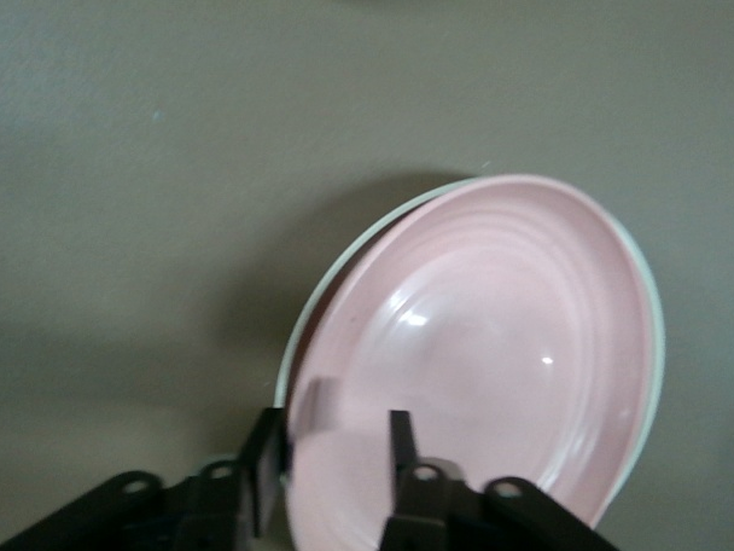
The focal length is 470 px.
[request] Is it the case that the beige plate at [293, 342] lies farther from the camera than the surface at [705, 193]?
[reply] No.
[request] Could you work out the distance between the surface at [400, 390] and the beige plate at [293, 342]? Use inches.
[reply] 2.0 in.
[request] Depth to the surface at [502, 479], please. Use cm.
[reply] 11.4 cm.
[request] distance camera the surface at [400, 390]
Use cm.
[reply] 20.1 cm.
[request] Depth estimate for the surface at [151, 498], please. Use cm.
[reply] 10.6 cm.
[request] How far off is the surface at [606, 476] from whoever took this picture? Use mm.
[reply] 230 mm.
